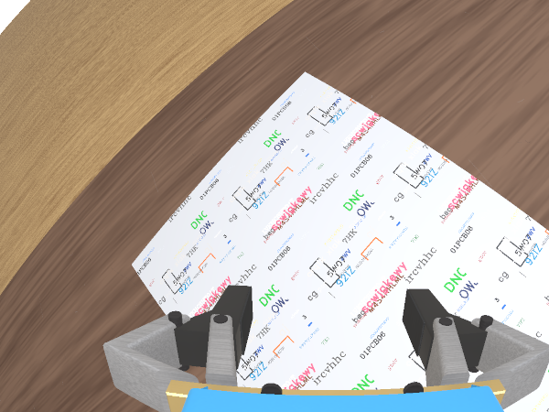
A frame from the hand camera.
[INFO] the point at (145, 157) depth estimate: 333 millimeters
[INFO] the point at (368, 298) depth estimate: 218 millimeters
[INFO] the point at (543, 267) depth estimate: 182 millimeters
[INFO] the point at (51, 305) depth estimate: 321 millimeters
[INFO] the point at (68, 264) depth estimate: 329 millimeters
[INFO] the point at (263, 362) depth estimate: 228 millimeters
